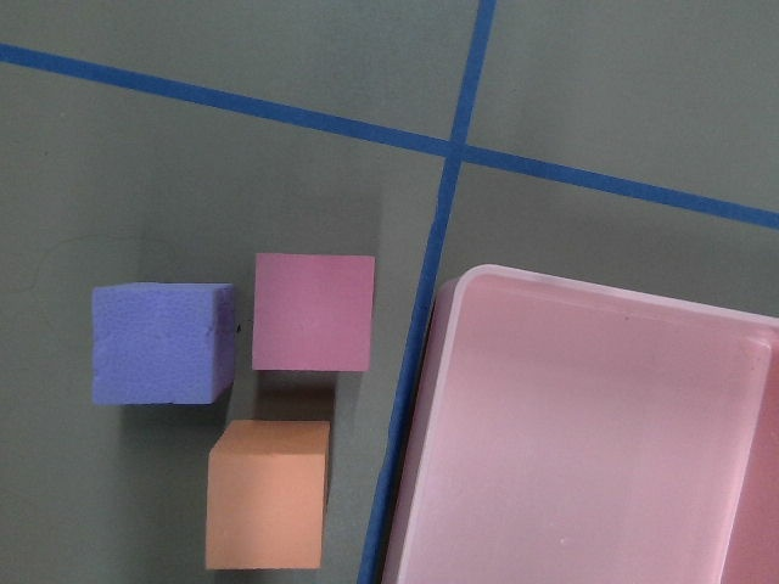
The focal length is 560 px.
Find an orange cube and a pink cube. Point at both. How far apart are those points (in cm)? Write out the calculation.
Orange cube: pixel (265, 465), depth ≈ 28.7 cm
Pink cube: pixel (312, 298), depth ≈ 28.5 cm
Gap in the image plane ≈ 8.8 cm
Depth gap = 28.7 − 28.5 = 0.2 cm
Straight-line distance = √(gap in the image plane² + depth gap²) = √(8.8² + 0.2²) = 8.8 cm
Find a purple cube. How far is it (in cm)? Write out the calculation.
Pixel: (163, 349)
Edges: (94, 343), (234, 343)
Size in pixels = 234 − 94 = 140 px
Physical size ≈ 7.3 cm
Depth = focal length × physical size / size in pixels = 560 × 7.3 / 140 = 29.2 cm
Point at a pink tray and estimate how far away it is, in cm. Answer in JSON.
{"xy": [593, 443], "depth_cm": 35.6}
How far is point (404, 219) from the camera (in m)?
0.345
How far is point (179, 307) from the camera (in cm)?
28.0
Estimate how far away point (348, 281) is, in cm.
28.6
